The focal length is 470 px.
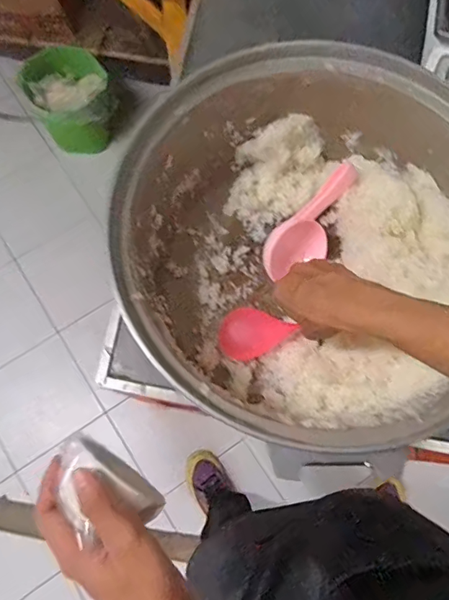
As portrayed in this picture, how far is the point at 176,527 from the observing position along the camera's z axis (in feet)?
4.361

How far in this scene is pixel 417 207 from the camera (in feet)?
2.102

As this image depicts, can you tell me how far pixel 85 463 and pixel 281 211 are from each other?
18.42 inches

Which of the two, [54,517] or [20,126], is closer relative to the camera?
[54,517]

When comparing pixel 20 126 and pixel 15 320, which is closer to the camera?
pixel 20 126

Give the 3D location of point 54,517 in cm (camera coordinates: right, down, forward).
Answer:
(-13.1, 16.8, 36.0)

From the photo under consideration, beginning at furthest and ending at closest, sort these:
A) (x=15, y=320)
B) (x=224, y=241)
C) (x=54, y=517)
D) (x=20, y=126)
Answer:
(x=15, y=320), (x=20, y=126), (x=224, y=241), (x=54, y=517)

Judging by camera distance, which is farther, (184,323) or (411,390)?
(184,323)

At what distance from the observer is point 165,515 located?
132.9cm

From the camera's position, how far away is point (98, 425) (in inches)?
56.22

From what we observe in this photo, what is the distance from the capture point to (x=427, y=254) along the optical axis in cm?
58.5

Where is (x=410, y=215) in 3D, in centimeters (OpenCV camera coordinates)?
(25.2, -11.4, 63.2)

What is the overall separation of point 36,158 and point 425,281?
156.5 centimetres

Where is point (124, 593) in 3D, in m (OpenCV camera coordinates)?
(-0.072, 0.211, 0.336)

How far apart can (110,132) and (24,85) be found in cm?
28.7

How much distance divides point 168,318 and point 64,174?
1330mm

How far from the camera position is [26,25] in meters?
1.469

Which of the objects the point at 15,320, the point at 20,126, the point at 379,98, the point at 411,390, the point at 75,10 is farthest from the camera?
the point at 15,320

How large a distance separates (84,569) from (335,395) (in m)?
0.345

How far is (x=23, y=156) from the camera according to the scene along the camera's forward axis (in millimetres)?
1700

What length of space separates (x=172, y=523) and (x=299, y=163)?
1.086 metres

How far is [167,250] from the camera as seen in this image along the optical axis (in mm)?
664

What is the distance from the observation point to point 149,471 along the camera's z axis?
1450 mm
